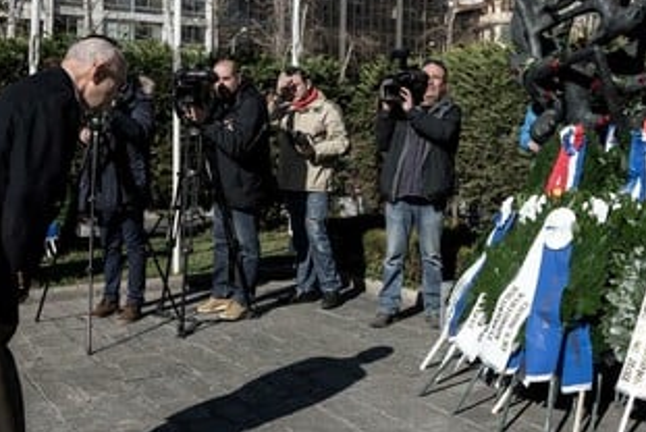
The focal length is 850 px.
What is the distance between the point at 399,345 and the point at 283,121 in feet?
7.89

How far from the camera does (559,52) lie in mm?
6883

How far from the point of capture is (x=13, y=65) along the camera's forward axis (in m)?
13.2

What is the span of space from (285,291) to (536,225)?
4387mm

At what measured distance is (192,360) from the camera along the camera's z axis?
6.31 meters

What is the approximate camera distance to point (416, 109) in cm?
700

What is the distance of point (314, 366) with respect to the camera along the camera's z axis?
6.16 metres

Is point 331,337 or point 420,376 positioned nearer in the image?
point 420,376

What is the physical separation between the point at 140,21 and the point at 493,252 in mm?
71395

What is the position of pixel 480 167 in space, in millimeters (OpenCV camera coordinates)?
(2335, -723, 12502)

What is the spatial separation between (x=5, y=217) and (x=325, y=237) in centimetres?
484

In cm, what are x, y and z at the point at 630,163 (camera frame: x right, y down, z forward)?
(210, -36, 575)

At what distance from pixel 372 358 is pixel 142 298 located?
7.44ft

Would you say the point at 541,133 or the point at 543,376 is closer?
the point at 543,376

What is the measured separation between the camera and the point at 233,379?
5860 mm

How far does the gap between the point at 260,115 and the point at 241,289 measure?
1.56 m

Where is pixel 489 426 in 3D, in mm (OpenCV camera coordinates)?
(956, 1206, 4937)

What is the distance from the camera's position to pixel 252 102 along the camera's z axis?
7.39m

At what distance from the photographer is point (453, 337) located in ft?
17.6

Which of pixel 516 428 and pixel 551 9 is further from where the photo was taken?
pixel 551 9

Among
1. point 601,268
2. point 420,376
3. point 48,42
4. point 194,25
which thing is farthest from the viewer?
point 194,25

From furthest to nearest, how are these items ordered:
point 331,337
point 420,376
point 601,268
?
point 331,337 → point 420,376 → point 601,268

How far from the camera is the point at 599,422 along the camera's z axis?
5.03 meters
